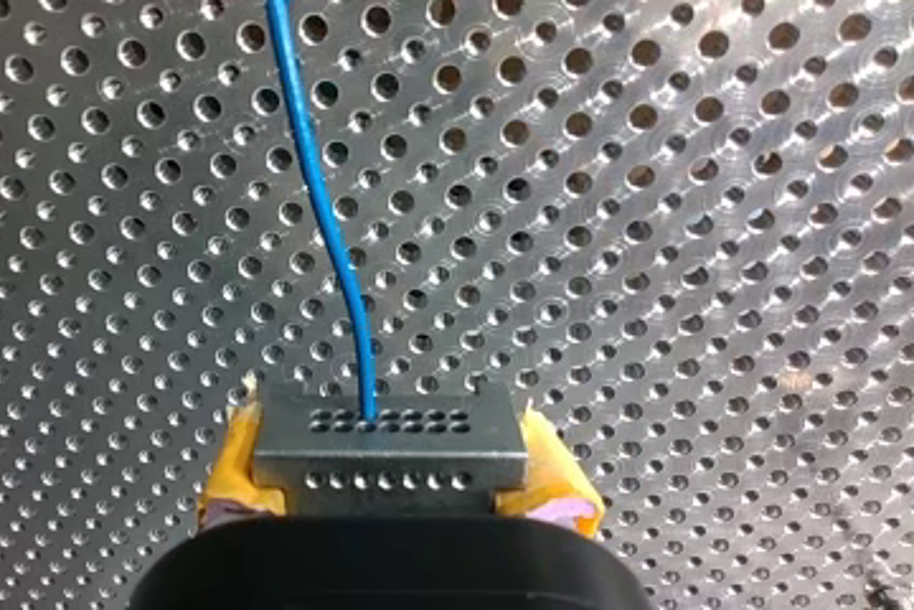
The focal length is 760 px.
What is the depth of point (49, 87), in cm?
25.7
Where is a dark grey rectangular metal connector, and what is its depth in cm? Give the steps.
Pixel: (425, 461)
Edge pixels: (254, 451), (523, 448)
Size in the image = √((523 - 254)² + (451 - 448)²) = 269 px
True size ≈ 4.2 cm
Distance = focal length · true size / size in the image = 760 · 4.2 / 269 = 11.9 cm
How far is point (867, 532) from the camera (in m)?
0.33
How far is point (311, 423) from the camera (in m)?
0.13
